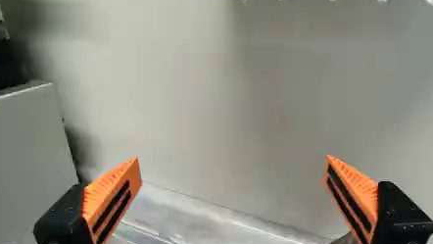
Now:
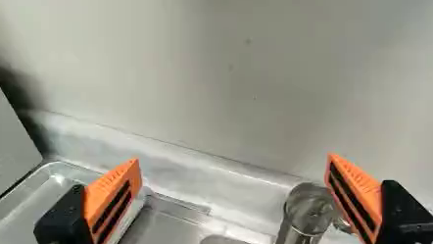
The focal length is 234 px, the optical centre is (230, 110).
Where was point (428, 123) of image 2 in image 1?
out of view
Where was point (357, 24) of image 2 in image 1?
[371, 110]
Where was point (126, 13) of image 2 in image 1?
[188, 93]
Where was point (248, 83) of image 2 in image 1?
[282, 151]
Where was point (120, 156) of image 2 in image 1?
[160, 212]
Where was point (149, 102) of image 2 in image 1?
[193, 163]
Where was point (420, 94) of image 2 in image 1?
[431, 166]
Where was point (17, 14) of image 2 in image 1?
[97, 89]
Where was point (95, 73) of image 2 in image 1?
[151, 137]
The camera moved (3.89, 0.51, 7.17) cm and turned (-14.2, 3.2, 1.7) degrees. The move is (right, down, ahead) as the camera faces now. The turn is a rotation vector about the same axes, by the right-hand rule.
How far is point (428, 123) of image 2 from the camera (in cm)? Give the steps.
Match in image 1: out of view, so can't triangulate
Depth by eye ≈ 26.5 cm
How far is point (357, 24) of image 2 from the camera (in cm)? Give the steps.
Match in image 1: (371, 110)
Lens distortion: small
Corrected for the turn = (371, 110) rotated by (14.2, -3.2, -1.7) degrees = (357, 48)
Disparity in y = 48 - 24 = 24 px
Pixels from centre = 48 - 110 = -62 px
Depth = (focal length * move down - pixels from centre * move ahead) / disparity = (234 * 0.51 - (-62) * 7.17) / 24 = (119.34 - (-444.54)) / 24 = 563.88 / 24 = 23.5 cm
